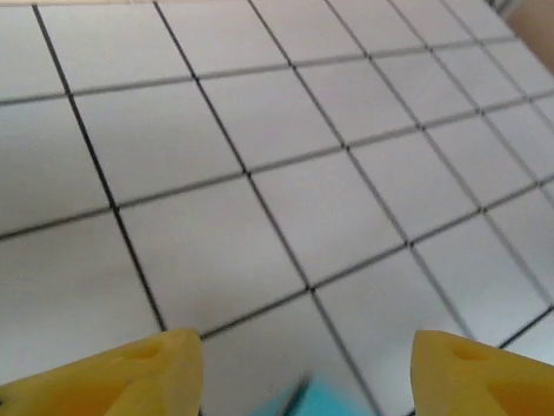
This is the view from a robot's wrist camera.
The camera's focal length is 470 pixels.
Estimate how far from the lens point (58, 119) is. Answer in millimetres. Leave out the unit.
327

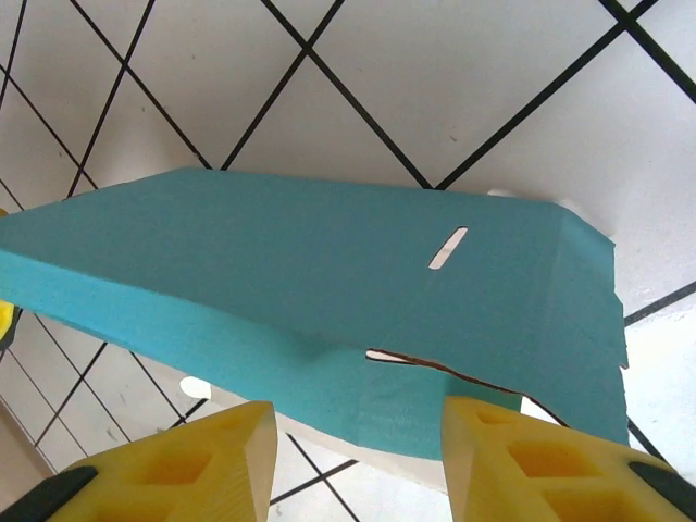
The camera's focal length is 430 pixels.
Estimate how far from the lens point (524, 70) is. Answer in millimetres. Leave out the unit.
179

